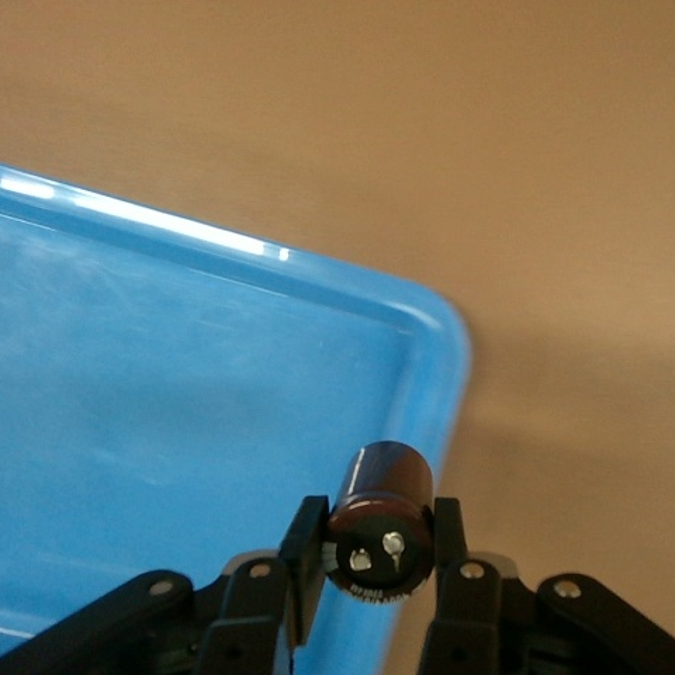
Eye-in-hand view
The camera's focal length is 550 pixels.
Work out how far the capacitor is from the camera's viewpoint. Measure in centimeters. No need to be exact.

14

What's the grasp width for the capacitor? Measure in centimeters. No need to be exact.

3

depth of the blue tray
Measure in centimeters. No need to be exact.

29

